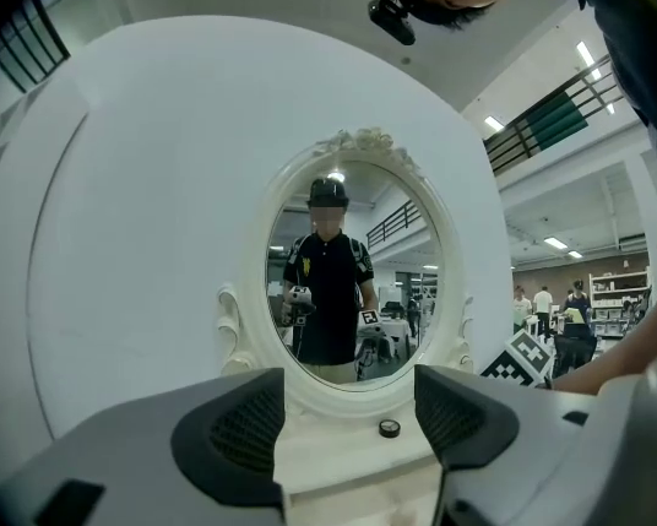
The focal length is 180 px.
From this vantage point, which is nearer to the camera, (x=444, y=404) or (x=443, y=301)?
(x=444, y=404)

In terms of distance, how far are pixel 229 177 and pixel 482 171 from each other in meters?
1.029

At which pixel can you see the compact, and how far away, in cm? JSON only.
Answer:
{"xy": [389, 428], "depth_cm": 30.2}

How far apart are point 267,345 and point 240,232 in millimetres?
237

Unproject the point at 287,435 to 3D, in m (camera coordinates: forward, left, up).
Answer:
(0.284, 0.094, -0.346)

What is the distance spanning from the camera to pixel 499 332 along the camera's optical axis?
46.2 centimetres

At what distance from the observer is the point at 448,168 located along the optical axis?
588 millimetres

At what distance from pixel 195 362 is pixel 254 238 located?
0.922ft

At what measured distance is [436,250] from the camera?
48.7 centimetres

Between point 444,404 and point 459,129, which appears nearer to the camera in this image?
point 444,404

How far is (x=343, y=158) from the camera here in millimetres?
434

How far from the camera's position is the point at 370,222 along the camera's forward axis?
48.3cm

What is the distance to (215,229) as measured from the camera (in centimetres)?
38.0

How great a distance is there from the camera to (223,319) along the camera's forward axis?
327 millimetres

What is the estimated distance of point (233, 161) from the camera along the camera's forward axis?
429 mm

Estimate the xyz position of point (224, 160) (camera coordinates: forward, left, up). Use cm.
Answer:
(42.7, 27.0, 26.7)

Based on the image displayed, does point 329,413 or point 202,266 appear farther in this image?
point 202,266

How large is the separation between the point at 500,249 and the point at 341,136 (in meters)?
0.719
